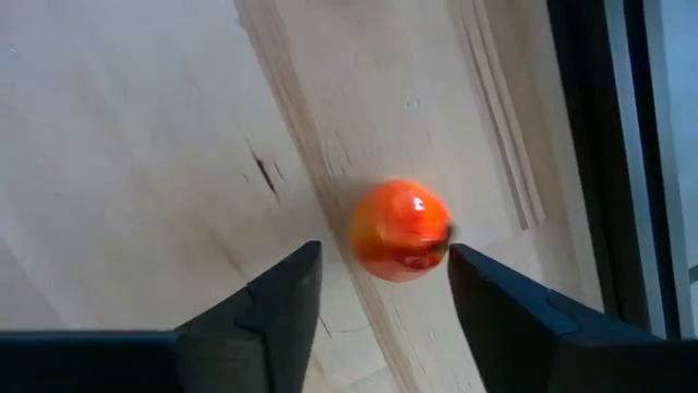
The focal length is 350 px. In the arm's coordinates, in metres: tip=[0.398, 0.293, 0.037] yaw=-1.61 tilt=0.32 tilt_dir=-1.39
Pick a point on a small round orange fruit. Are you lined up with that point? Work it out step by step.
Small round orange fruit: pixel (398, 228)
Going straight down, the gripper lands at: (384, 261)
Error right in the image ≈ 0.004 m
Error up in the image ≈ 0.011 m
Image right, in the arm's axes = (cos(yaw), sin(yaw)) = (cos(-1.61), sin(-1.61)) = (-0.039, -0.999)
Image up, in the arm's axes = (-sin(yaw), cos(yaw)) = (0.999, -0.039)
Move = error right × image right + error up × image up = 0.004 × (-0.039, -0.999) + 0.011 × (0.999, -0.039) = (0.011, -0.004) m
New position = tip + move = (0.398, 0.293) + (0.011, -0.004) = (0.409, 0.289) m
Length of the move = √(0.011² + (-0.004)²) = 0.012 m
Lined up (within 0.02 m)? 0.012 < 0.02, so yes
